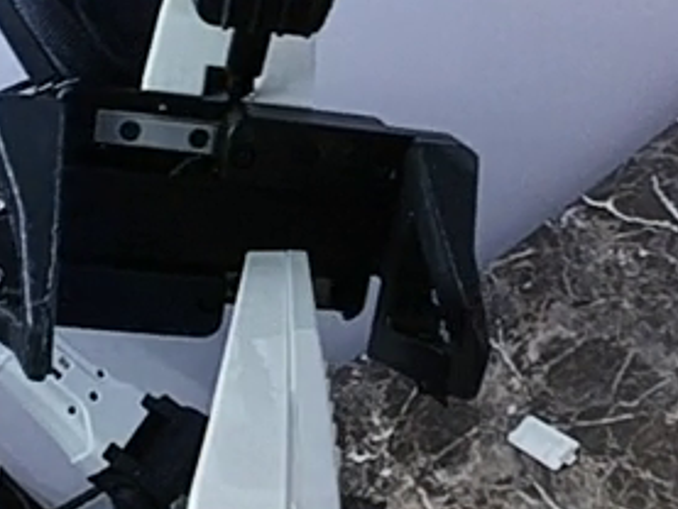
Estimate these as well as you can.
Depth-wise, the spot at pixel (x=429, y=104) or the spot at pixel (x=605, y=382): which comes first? spot at pixel (x=605, y=382)
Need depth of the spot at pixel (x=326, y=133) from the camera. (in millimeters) 230
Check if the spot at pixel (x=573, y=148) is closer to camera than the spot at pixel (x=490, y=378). No
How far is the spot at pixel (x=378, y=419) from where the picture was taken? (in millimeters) 676
